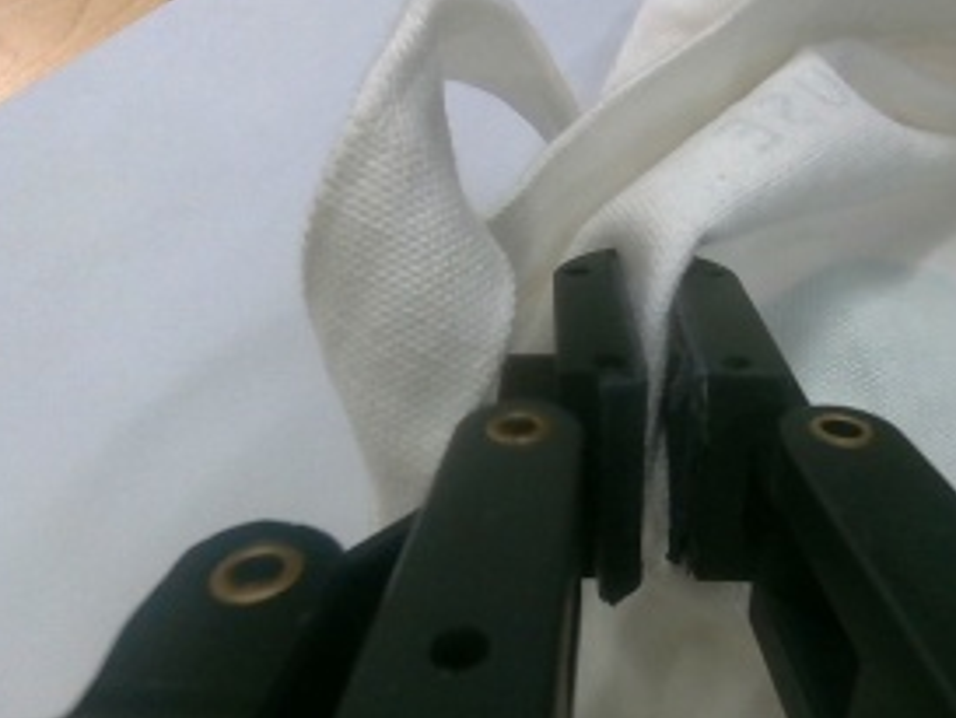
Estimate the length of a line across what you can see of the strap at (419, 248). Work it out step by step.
Actual size ≈ 2.9 cm
Edge pixels: (309, 216), (514, 277)
Size in pixels = √((514 - 309)² + (277 - 216)²) = 214 px
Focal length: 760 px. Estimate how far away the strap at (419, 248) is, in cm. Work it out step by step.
Distance from the camera = focal length × actual size / size in pixels = 760 × 2.9 / 214 = 10.3 cm
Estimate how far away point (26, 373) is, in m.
0.204
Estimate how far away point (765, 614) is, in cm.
8.6
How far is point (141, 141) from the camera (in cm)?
24.9
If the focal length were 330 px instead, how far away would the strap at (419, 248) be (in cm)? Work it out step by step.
Distance from the camera = focal length × actual size / size in pixels = 330 × 2.9 / 214 = 4.5 cm
